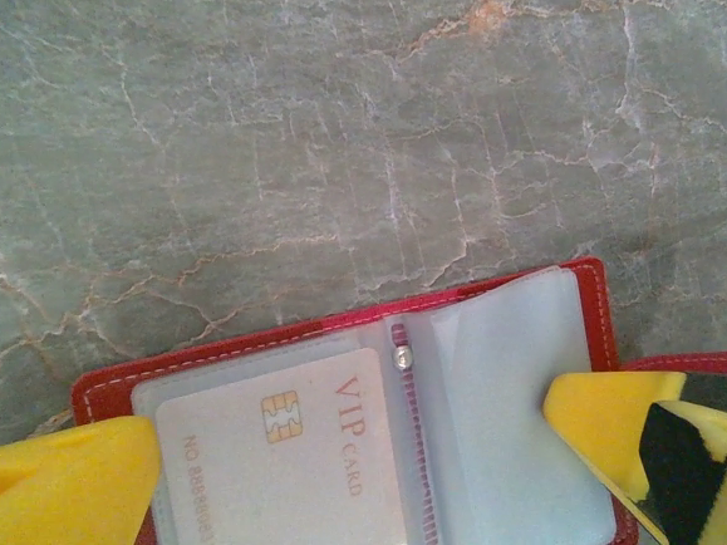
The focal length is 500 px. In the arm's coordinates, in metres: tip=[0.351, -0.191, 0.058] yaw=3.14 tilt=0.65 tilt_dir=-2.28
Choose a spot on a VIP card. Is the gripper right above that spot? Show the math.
VIP card: at (291, 446)
Going straight down, the gripper lands at: (327, 377)
Gap right in the image: about -0.010 m
Gap up in the image: about -0.017 m
Image right, in the arm's axes = (cos(yaw), sin(yaw)) = (cos(3.14), sin(3.14)) = (-1.000, 0.002)
Image up, in the arm's axes = (-sin(yaw), cos(yaw)) = (-0.002, -1.000)
Move = gap right * image right + gap up * image up = -0.010 * (-1.000, 0.002) + (-0.017) * (-0.002, -1.000) = (0.010, 0.017) m
Target = tip + move = (0.351, -0.191) + (0.010, 0.017) = (0.361, -0.174) m
Distance to move = sqrt(0.010^2 + 0.017^2) = 0.01972 m
Lined up (within 0.02 m)? 0.01972 < 0.02, so yes
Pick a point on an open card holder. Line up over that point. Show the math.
Open card holder: at (224, 352)
Going straight down, the gripper lands at: (327, 377)
Gap right in the image: about -0.026 m
Gap up in the image: about 0.009 m
Image right, in the arm's axes = (cos(yaw), sin(yaw)) = (cos(3.14), sin(3.14)) = (-1.000, 0.002)
Image up, in the arm's axes = (-sin(yaw), cos(yaw)) = (-0.002, -1.000)
Move = gap right * image right + gap up * image up = -0.026 * (-1.000, 0.002) + 0.009 * (-0.002, -1.000) = (0.026, -0.009) m
Target = tip + move = (0.351, -0.191) + (0.026, -0.009) = (0.377, -0.200) m
Distance to move = sqrt(0.026^2 + (-0.009)^2) = 0.028 m
Lined up already (within 0.02 m)? 0.028 >= 0.02, so no
